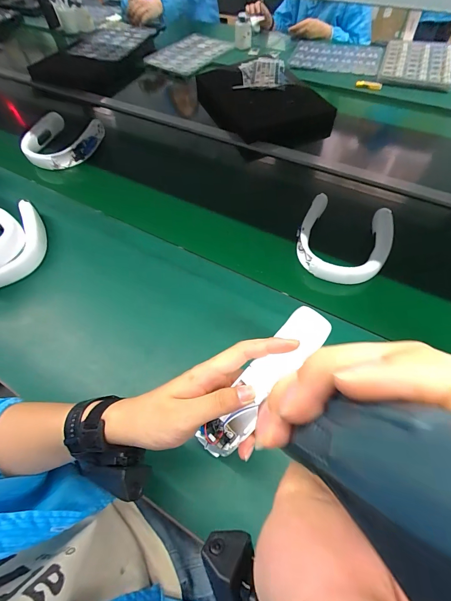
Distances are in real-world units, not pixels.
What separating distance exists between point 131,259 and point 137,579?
0.532 meters

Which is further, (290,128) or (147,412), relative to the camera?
(290,128)

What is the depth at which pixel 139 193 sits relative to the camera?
0.771 metres

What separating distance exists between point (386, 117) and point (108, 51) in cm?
109.5

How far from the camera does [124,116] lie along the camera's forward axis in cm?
101.7

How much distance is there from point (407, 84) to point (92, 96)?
3.626ft

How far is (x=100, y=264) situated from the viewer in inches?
25.46

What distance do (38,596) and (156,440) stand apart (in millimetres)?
158

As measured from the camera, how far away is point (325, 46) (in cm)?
118.3

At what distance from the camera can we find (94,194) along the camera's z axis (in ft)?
2.647

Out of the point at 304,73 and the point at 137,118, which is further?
the point at 304,73

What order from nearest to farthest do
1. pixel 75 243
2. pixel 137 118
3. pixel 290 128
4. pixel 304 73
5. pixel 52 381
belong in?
1. pixel 52 381
2. pixel 75 243
3. pixel 290 128
4. pixel 137 118
5. pixel 304 73

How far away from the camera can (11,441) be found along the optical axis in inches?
13.60

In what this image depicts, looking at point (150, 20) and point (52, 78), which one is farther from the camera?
point (150, 20)

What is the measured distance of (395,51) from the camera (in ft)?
3.792

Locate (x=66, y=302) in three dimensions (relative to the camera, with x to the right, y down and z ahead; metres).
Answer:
(-0.336, 0.004, 0.616)

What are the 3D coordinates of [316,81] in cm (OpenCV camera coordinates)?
(33.0, -79.8, 105.5)

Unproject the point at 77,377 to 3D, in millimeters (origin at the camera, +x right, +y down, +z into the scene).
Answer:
(-281, 146, 550)

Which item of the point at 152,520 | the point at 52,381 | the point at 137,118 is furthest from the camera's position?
the point at 137,118

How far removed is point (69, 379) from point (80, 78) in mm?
1170

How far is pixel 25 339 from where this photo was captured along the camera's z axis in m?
0.575

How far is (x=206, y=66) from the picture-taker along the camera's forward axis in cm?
111.1

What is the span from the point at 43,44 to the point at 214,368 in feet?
6.761
